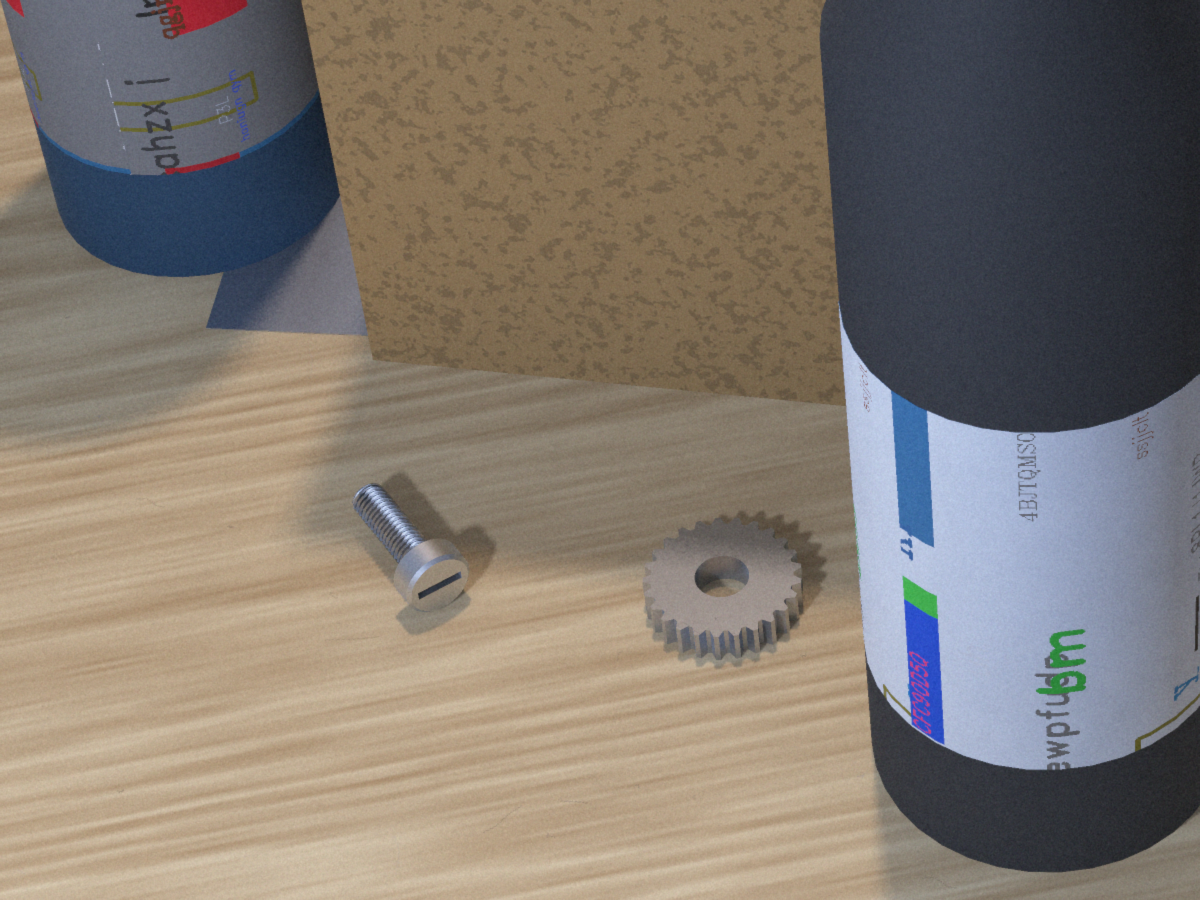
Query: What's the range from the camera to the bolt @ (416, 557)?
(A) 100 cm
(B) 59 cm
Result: A
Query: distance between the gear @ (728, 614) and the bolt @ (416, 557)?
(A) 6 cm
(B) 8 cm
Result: B
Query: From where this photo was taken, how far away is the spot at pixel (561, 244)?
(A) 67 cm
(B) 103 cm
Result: B
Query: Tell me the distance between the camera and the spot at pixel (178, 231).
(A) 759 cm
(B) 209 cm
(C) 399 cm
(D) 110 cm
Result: D
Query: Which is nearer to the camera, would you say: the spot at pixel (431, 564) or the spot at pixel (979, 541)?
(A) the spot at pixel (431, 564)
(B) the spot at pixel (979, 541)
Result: B
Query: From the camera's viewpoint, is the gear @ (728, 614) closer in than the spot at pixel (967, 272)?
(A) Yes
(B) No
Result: B
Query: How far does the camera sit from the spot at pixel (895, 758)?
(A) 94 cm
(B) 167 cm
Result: A
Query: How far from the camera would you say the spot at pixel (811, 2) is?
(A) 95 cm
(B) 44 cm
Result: A
